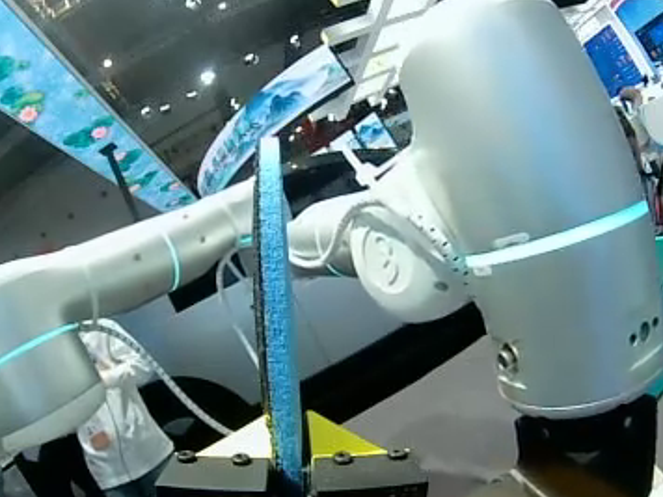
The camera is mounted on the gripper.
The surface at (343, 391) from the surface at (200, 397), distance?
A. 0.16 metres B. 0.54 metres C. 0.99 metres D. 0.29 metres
C.
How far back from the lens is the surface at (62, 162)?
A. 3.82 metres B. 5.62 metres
B.
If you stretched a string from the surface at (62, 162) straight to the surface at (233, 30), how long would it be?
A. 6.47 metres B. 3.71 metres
B.
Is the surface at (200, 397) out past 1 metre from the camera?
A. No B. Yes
B.
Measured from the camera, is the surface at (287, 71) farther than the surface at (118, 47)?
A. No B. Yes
B.
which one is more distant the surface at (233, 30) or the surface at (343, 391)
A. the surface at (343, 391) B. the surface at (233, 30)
B.
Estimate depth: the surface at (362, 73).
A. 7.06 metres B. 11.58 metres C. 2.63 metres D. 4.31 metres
A.
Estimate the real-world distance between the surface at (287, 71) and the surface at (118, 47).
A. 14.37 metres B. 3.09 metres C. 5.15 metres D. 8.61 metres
B.
